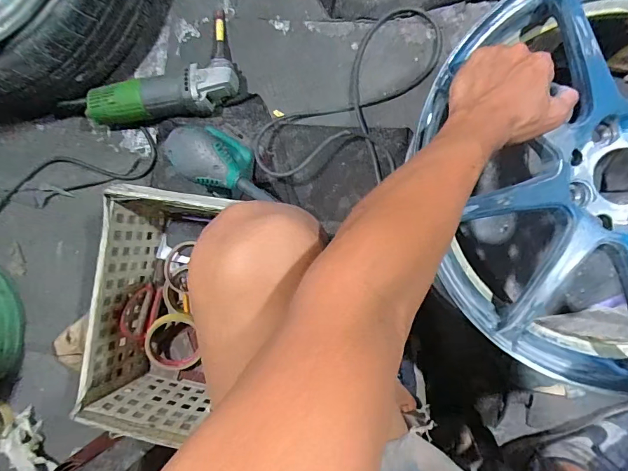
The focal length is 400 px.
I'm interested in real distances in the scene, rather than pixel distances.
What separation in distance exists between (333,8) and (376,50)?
0.098 m

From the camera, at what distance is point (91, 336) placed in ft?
1.888

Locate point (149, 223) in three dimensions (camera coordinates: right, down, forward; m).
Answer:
(-0.263, -0.020, 0.649)

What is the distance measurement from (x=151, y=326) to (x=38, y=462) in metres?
0.393

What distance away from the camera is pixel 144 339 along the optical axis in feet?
2.120

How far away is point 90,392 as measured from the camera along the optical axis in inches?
22.92

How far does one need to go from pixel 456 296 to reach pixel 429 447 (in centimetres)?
14.6

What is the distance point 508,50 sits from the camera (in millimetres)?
383

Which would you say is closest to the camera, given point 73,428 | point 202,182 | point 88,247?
point 202,182

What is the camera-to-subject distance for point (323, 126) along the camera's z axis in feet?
2.123

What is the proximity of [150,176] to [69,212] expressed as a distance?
0.172m

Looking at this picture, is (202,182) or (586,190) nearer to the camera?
(586,190)

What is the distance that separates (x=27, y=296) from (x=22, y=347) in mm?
105

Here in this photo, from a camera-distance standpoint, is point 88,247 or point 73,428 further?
point 73,428

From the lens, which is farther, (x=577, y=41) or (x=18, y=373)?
(x=18, y=373)

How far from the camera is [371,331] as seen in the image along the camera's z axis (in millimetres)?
193

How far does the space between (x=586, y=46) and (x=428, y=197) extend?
0.289 metres

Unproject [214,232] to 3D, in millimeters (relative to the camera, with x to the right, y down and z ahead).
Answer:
(-65, -2, 267)

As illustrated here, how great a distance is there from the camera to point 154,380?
67.5 centimetres

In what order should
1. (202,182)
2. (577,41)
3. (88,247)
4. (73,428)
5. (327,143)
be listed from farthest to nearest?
1. (73,428)
2. (88,247)
3. (327,143)
4. (202,182)
5. (577,41)

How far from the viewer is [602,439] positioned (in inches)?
21.00

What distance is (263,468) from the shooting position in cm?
13.9

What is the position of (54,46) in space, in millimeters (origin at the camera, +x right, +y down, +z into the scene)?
(-370, -269, 576)
